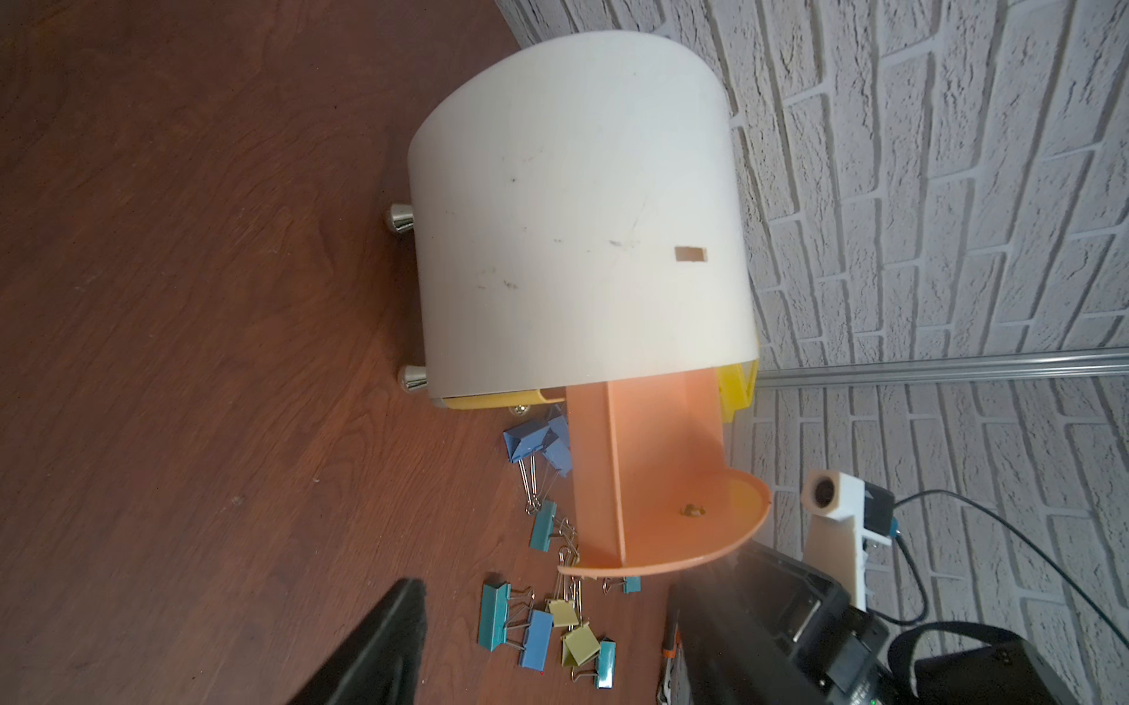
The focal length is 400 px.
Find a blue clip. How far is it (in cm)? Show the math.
Pixel: (523, 436)
Opposite edges: (506, 448), (548, 430)
Size in pixels = sqrt((548 - 506)^2 + (448 - 430)^2) = 46 px
Real size: about 5.2 cm
Distance = focal length * real size / size in pixels = 400 * 5.2 / 46 = 45.2 cm
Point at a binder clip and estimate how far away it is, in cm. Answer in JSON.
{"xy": [605, 662], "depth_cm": 52.5}
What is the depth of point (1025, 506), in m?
0.624
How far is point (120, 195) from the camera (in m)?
0.210
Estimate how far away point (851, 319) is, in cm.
74.5
